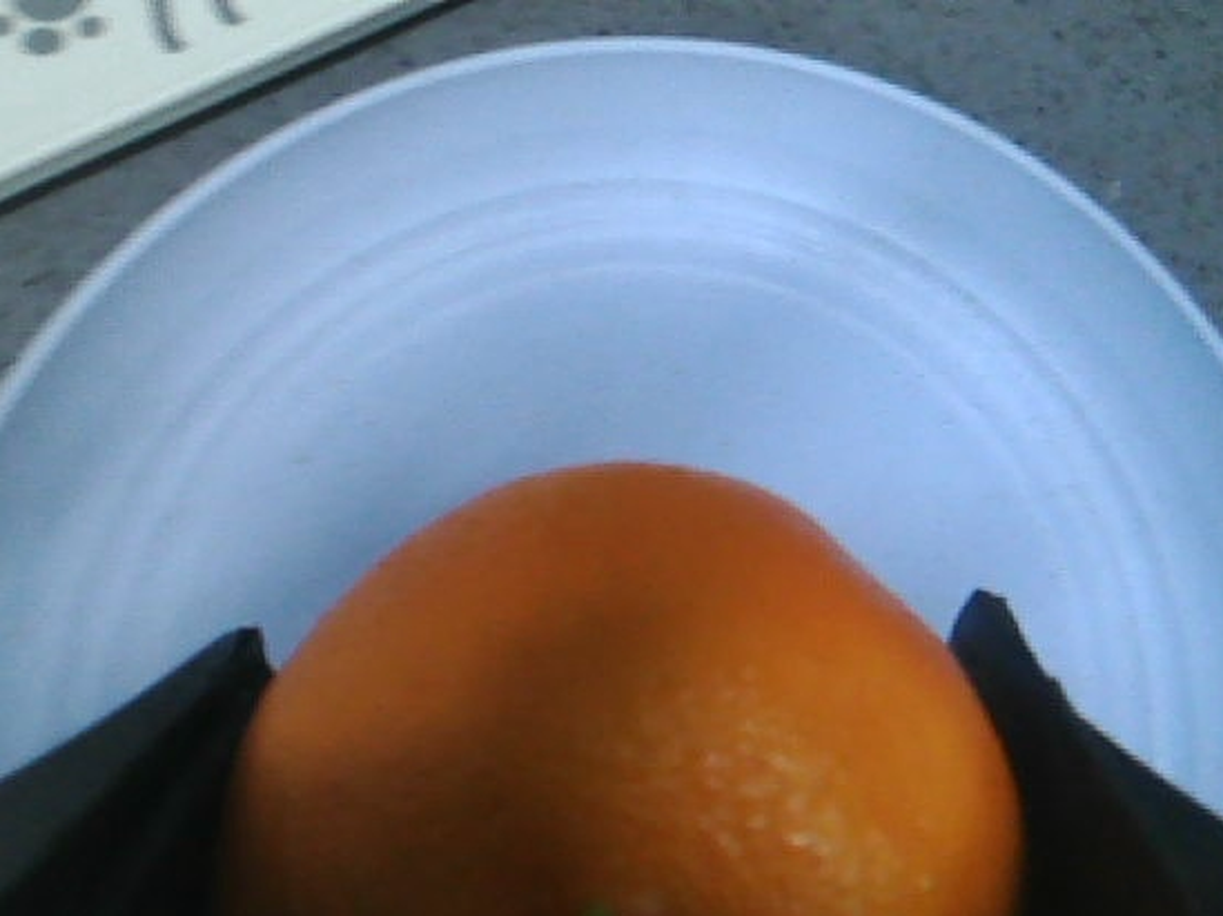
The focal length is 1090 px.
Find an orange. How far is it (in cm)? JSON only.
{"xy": [618, 785], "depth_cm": 7.7}
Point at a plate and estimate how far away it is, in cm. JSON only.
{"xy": [756, 266], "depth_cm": 21.0}
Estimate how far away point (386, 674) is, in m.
0.086
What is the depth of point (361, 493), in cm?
19.3
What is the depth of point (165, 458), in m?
0.180
